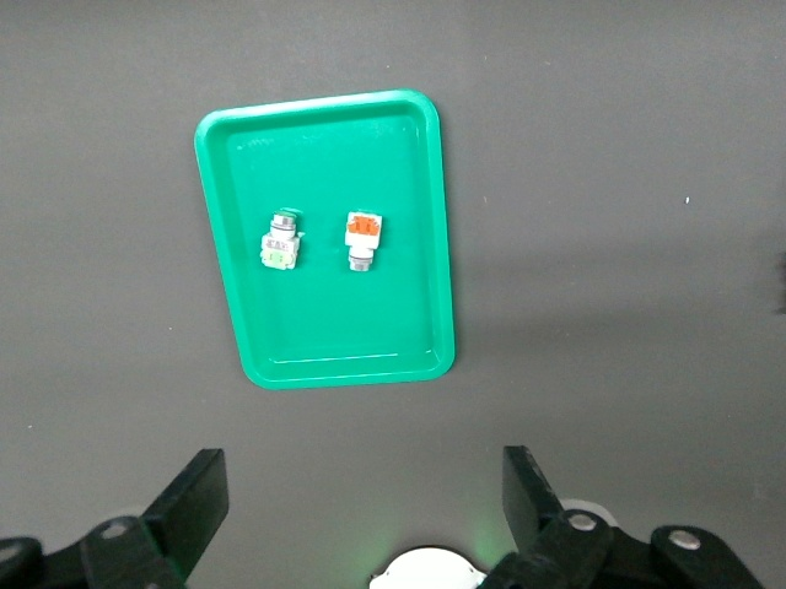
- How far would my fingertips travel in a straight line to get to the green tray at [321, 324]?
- 443 mm
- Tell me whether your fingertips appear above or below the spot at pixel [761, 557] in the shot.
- above
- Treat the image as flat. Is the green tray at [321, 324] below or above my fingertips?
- above
